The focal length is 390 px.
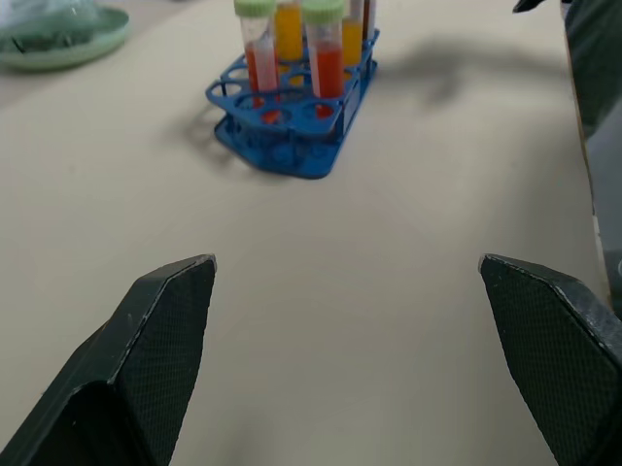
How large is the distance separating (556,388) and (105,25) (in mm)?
683

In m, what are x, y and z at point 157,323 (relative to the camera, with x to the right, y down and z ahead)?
(-0.027, 0.016, 0.067)

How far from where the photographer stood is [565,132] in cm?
37.1

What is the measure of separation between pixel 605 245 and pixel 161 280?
30.9 centimetres

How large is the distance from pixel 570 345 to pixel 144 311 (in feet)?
0.244

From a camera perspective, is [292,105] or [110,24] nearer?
[292,105]

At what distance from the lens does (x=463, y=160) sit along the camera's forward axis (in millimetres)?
340

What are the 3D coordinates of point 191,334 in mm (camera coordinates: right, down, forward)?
(-26, 22, 83)

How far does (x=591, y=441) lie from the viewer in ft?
0.201

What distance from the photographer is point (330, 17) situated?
0.287 m

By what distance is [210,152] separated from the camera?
1.161 feet

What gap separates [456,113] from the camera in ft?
1.298

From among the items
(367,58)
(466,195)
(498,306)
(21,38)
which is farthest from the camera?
(21,38)

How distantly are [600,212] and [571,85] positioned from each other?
0.734 ft

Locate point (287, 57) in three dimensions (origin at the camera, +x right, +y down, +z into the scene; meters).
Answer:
(-0.026, -0.182, 0.391)

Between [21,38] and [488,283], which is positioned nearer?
[488,283]

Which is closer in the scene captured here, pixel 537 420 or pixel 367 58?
pixel 537 420

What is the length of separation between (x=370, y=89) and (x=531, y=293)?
1.290 ft

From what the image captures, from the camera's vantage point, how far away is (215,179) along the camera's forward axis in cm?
32.7

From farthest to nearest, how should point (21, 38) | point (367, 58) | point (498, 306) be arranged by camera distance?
point (21, 38) > point (367, 58) > point (498, 306)

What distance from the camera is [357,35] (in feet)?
1.177

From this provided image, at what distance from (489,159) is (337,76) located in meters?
0.153

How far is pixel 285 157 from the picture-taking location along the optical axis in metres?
0.337
